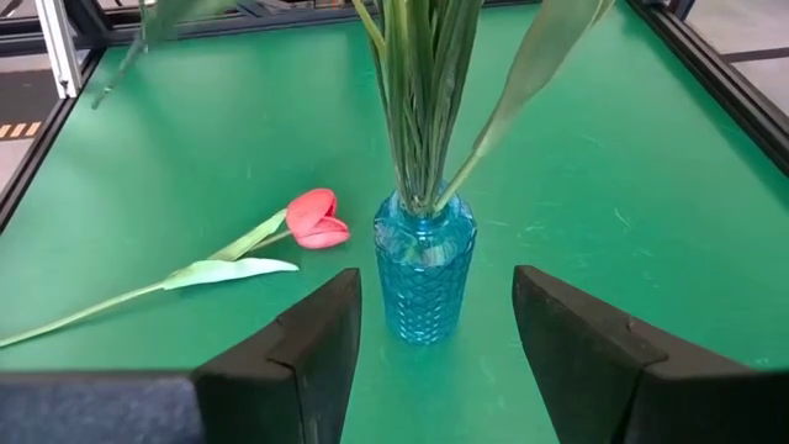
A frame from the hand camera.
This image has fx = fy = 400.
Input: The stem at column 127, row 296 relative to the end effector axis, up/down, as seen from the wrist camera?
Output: 0.114 m down
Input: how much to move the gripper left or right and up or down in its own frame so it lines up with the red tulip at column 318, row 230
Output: 0.069 m to the left, 0.064 m down
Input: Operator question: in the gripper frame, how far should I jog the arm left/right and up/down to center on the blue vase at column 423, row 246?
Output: 0.005 m to the right, 0.025 m down
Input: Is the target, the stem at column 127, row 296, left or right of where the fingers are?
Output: Left
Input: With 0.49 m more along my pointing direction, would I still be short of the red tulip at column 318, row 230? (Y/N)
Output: N
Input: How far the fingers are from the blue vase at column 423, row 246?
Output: ~0.086 m
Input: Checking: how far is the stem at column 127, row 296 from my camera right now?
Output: ~0.320 m
